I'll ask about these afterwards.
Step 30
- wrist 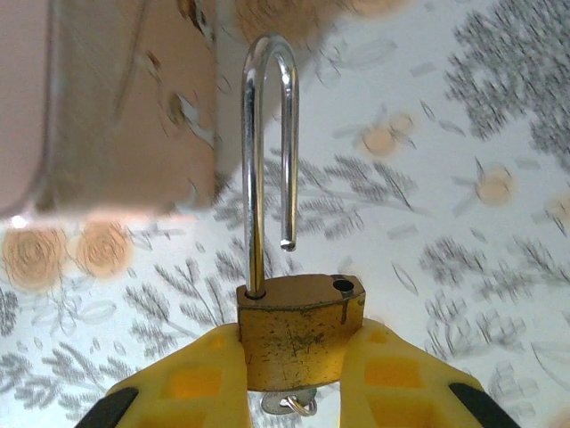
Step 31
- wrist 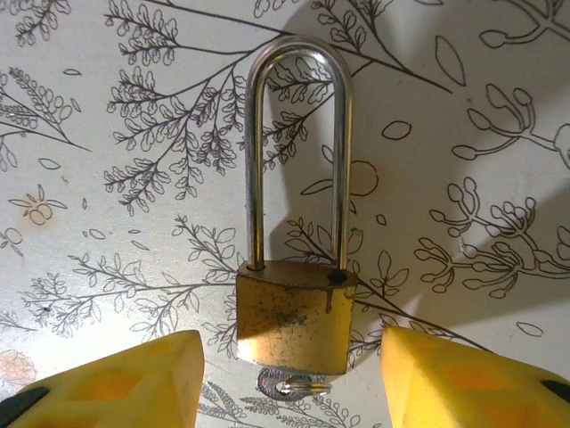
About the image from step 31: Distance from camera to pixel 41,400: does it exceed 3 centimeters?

yes

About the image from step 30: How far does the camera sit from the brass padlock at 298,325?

8.1 centimeters

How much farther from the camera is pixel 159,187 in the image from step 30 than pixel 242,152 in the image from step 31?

2.8 centimeters

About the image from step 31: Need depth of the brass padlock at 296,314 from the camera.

8.5 centimeters

